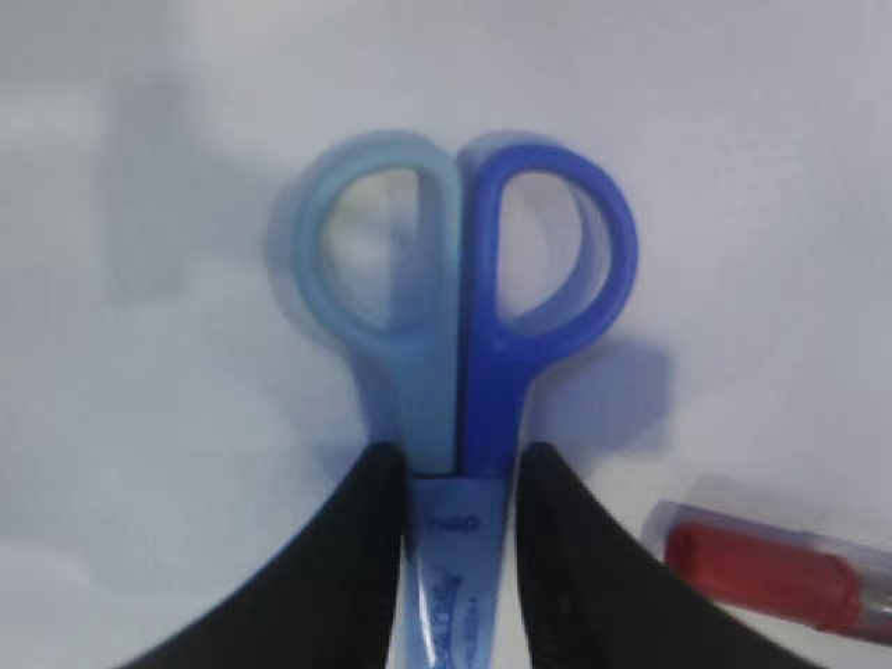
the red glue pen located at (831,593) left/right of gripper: right
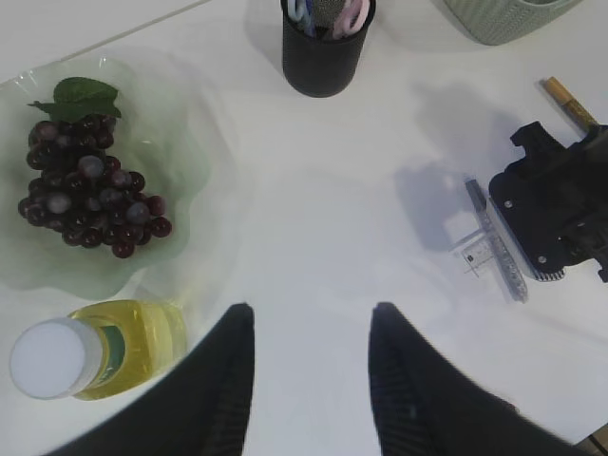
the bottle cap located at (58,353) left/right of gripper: left
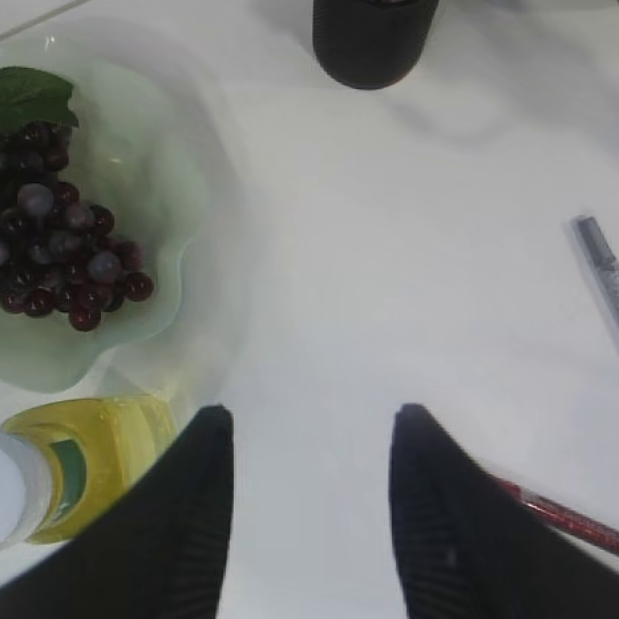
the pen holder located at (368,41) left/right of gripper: right
